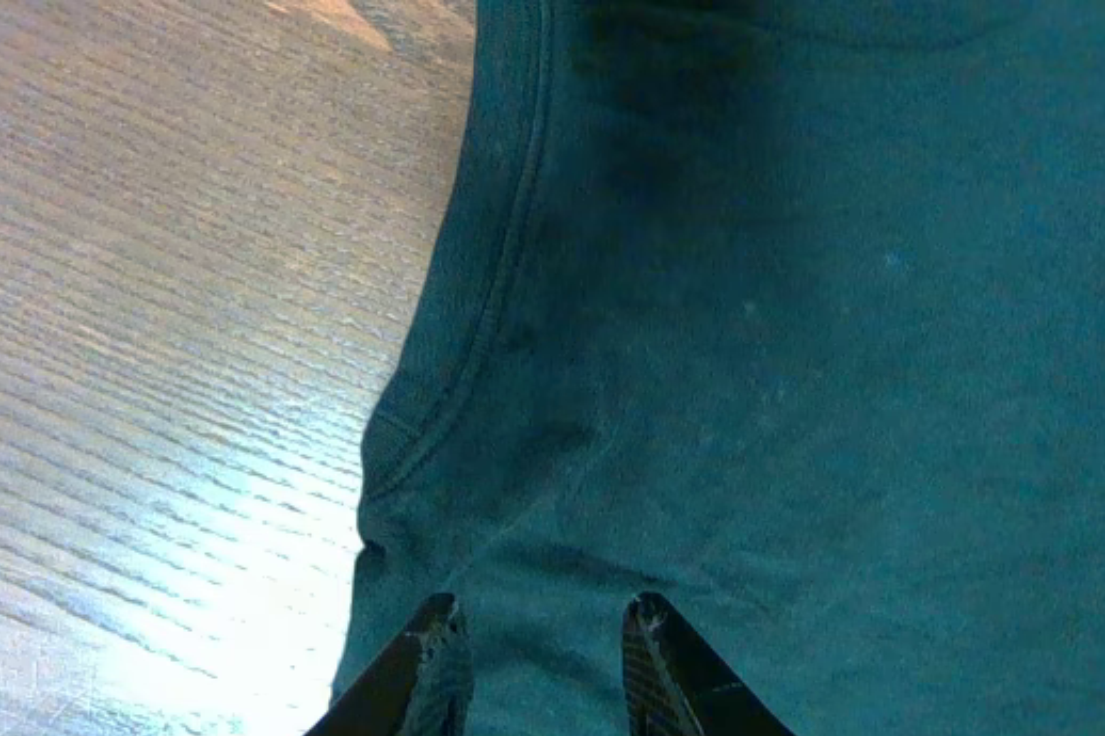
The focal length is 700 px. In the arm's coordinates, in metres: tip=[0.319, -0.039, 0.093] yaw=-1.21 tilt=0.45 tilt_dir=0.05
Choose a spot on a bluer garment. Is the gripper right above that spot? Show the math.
Bluer garment: at (805, 391)
Spot straight below the gripper: (490, 491)
Offset right in the picture ≈ 0.095 m
Offset up in the picture ≈ 0.030 m
Picture right, in the arm's axes = (cos(yaw), sin(yaw)) = (cos(-1.21), sin(-1.21)) = (0.353, -0.936)
Picture up, in the arm's axes = (-sin(yaw), cos(yaw)) = (0.936, 0.353)
Move = offset right * picture right + offset up * picture up = 0.095 * (0.353, -0.936) + 0.030 * (0.936, 0.353) = (0.062, -0.078) m
Goal = tip + move = (0.319, -0.039) + (0.062, -0.078) = (0.381, -0.117) m
Length of the move = sqrt(0.062^2 + (-0.078)^2) = 0.100 m
Lined up (within 0.02 m)? 0.100 >= 0.02, so no
